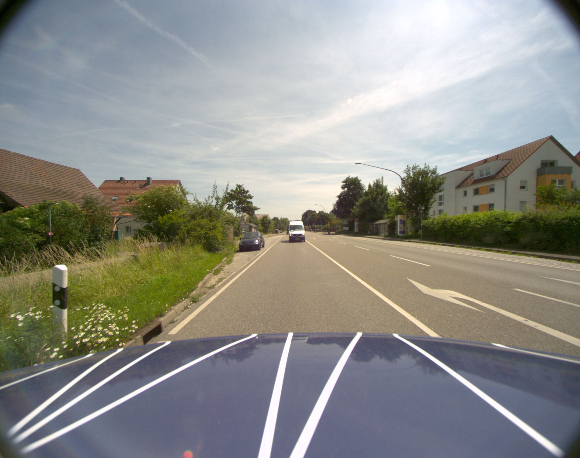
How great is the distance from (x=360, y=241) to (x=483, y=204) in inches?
949

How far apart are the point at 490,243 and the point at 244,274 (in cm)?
1625

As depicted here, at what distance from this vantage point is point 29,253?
39.1ft

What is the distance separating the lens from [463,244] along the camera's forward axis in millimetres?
16007

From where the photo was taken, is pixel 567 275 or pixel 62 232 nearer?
pixel 567 275

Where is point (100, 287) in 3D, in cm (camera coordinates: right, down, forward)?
(-398, 116, 424)

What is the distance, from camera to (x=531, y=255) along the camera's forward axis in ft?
32.8

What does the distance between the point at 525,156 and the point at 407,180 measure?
61.5 ft

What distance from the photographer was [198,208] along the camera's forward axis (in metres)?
15.6

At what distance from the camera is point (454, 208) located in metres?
36.4

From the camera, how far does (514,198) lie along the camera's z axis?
27992mm

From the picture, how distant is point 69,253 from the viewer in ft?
45.2

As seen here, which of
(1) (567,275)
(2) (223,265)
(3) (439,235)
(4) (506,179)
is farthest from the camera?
(4) (506,179)

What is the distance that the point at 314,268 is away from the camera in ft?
28.2

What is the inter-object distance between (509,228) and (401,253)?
6636mm

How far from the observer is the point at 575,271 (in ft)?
22.6

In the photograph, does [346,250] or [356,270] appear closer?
[356,270]

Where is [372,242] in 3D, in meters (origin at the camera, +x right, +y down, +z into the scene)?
(8.58, 1.15, 21.64)

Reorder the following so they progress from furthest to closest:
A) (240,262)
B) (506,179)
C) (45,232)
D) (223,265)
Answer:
1. (506,179)
2. (45,232)
3. (240,262)
4. (223,265)

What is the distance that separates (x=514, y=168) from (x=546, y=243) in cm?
2592

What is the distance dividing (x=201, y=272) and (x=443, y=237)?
2055 centimetres

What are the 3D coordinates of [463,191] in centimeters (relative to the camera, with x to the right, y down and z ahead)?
(2976, -680, 3527)

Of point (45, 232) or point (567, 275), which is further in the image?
point (45, 232)
